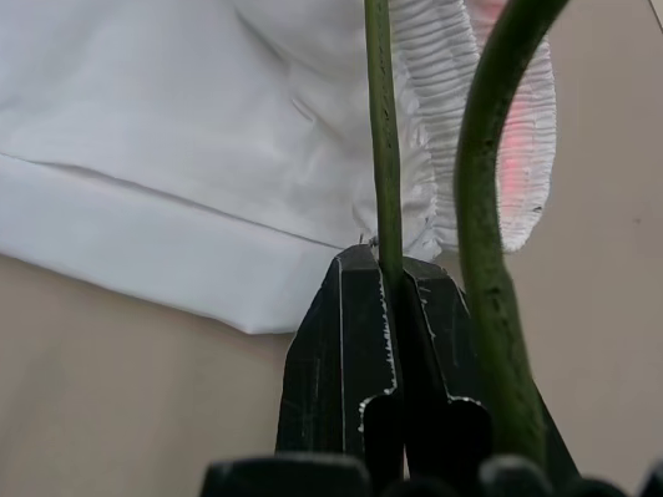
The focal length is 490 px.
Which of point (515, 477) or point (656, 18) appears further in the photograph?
point (656, 18)

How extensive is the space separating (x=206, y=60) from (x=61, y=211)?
75 millimetres

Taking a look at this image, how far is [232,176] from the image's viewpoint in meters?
0.17

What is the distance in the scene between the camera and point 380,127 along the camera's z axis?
85 millimetres

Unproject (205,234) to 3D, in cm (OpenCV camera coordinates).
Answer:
(-4.2, -0.5, 16.5)

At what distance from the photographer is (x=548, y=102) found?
0.13 metres

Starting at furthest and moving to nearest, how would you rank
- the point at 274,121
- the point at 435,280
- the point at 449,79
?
the point at 274,121
the point at 449,79
the point at 435,280

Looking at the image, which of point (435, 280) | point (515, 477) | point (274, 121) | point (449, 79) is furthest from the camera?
point (274, 121)

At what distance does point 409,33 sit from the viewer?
12.0 centimetres

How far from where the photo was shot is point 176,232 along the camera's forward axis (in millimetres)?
162

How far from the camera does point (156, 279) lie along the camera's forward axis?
154 mm

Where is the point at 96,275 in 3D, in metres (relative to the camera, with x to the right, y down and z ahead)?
(-0.071, 0.008, 0.151)

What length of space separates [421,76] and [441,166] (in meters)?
0.02

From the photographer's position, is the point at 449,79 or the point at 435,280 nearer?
the point at 435,280

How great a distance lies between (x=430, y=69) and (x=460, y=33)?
11 mm

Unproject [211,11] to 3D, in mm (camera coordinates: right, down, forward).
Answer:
(-46, -90, 186)

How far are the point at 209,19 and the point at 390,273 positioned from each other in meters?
0.15

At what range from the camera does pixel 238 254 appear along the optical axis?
0.17 meters

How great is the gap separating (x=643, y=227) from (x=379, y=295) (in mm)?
237

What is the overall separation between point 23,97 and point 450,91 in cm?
13.7

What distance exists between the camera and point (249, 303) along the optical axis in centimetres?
16.3

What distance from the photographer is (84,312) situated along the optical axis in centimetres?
15.4

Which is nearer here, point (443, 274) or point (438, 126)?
point (443, 274)
